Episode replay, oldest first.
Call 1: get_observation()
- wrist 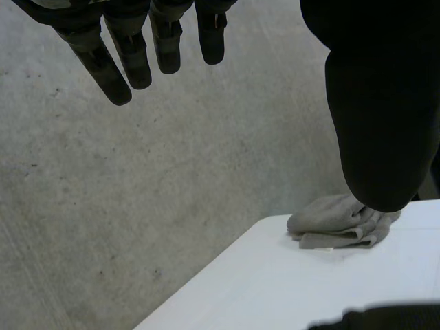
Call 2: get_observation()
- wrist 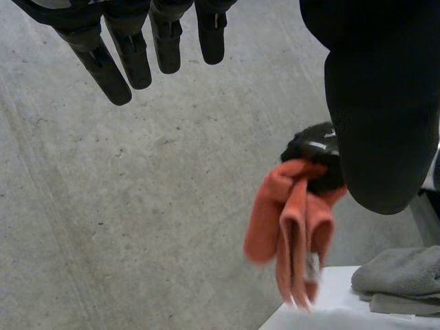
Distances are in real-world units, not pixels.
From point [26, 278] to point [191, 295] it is 0.35 meters.
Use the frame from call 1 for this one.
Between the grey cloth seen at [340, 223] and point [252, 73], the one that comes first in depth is the grey cloth seen at [340, 223].
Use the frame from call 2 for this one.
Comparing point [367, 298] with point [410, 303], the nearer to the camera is point [410, 303].
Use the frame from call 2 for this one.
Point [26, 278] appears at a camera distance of 0.50 meters.
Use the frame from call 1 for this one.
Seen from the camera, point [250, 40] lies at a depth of 1.16 meters.
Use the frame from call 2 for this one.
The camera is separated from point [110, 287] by 0.57 meters.
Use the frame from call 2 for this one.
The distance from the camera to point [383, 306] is 0.57 meters.
